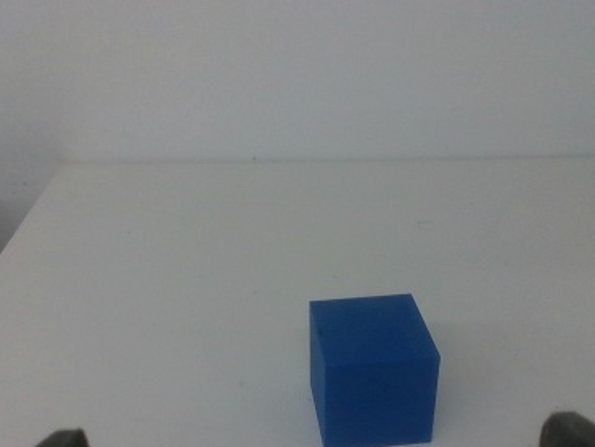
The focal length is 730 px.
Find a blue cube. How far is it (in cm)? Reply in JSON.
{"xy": [372, 346], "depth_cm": 31.5}
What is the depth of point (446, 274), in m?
0.47
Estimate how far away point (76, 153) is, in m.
0.64
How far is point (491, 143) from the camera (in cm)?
63.0
